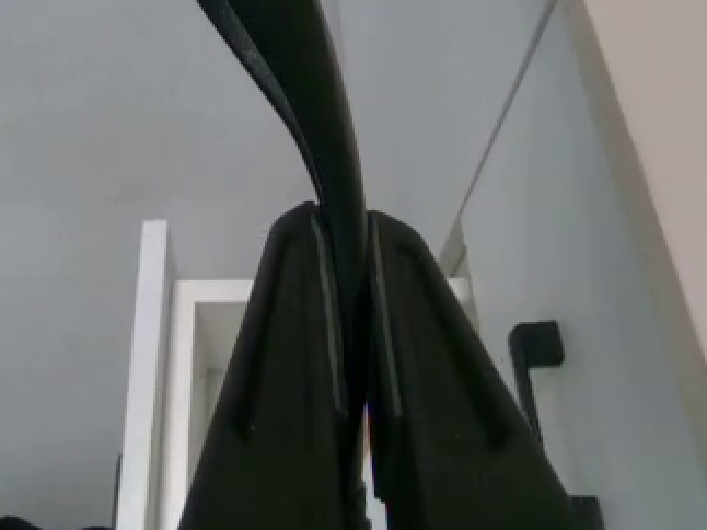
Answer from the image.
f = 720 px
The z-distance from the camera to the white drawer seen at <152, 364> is 45.8 cm.
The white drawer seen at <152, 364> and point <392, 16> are 46.0 cm apart.
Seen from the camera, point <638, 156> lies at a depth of 25.5 cm.
